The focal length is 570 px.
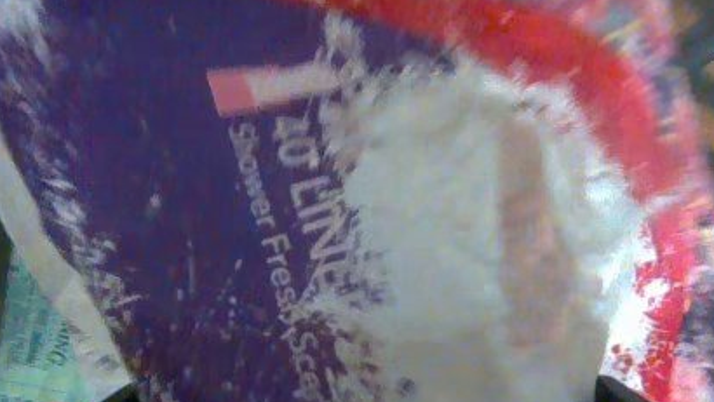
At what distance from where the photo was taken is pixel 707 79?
0.121m

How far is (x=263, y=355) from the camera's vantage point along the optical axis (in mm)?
79

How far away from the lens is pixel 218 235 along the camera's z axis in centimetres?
8.1

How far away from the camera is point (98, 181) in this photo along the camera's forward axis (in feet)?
0.266

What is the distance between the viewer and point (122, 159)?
3.20 inches

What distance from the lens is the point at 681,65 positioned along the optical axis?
0.398ft

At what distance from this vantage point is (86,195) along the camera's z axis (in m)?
0.081
